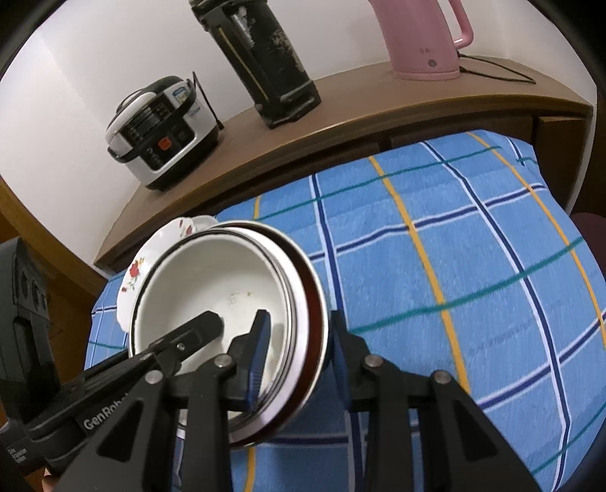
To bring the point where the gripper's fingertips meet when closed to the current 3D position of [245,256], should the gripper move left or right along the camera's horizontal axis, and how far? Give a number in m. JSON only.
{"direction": "left", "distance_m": 0.031}

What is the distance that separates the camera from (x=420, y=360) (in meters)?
0.129

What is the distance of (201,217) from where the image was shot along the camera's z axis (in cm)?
33.9

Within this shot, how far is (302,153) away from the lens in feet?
0.965

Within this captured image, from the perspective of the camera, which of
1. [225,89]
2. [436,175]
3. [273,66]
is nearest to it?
[436,175]

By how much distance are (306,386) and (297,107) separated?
1.247ft

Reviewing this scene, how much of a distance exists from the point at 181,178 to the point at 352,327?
426 mm

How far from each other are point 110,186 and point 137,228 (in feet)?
1.227

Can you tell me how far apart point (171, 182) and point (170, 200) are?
3.15 inches

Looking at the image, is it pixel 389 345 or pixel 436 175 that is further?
pixel 436 175

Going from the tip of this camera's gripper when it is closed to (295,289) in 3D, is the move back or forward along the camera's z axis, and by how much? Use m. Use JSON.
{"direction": "back", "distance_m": 0.031}

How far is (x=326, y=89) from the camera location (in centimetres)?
39.6

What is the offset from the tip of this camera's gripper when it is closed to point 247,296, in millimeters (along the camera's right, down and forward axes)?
(-33, -11, 23)

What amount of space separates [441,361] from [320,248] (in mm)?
146

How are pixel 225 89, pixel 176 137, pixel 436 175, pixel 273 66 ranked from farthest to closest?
pixel 225 89, pixel 176 137, pixel 273 66, pixel 436 175

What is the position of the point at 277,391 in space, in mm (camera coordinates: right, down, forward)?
(-7, 53, 81)

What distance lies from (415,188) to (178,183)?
413 mm

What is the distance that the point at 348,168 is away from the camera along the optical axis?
27.1 cm

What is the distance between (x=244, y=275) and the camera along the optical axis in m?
0.150

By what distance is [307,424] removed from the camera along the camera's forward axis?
5.31 inches

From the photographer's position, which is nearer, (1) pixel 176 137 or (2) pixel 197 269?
(2) pixel 197 269

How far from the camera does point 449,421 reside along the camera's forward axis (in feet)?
0.146

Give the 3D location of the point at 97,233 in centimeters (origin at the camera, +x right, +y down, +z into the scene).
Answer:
(-57.5, -7.3, 49.0)

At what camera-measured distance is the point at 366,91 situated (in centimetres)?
31.5

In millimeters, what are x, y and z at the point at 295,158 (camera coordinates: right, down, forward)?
(0, -139, 300)

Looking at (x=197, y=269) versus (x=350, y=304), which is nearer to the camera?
(x=197, y=269)

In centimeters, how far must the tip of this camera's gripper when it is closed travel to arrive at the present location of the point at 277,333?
1.4
